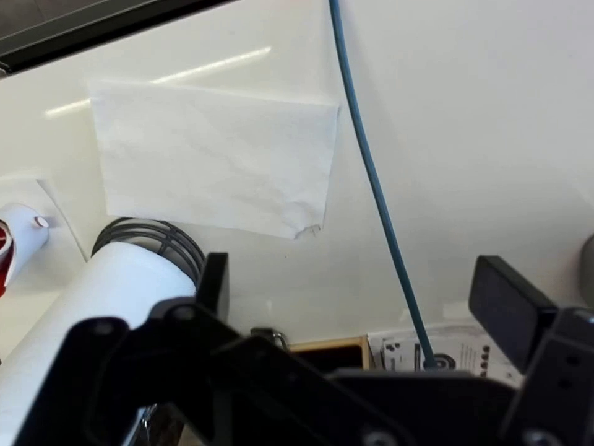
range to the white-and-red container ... 0.581 m
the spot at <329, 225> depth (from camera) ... 0.572 m
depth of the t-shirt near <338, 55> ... Can't see any t-shirt
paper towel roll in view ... Yes
